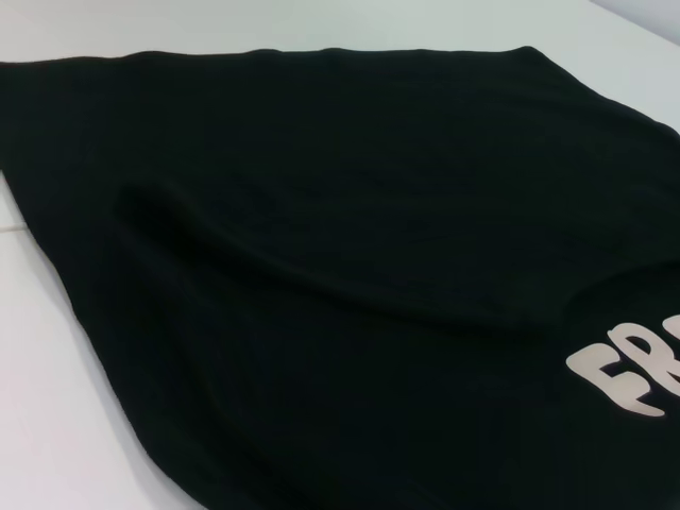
Operator: What distance separates the point at column 302, row 384 from the camera, in meters?
Robot: about 0.250 m
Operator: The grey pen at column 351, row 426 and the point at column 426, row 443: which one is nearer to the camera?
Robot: This image doesn't seem to have a grey pen in it.
Operator: What distance is the shirt at column 340, row 276 from the camera at, in meters?
Robot: about 0.308 m
Operator: Estimate the real-world distance between the point at column 599, row 464 and the point at column 270, row 218. I need it in meters.
Robot: about 0.186 m
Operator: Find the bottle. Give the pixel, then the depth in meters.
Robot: I can't tell, because I don't see any bottle.
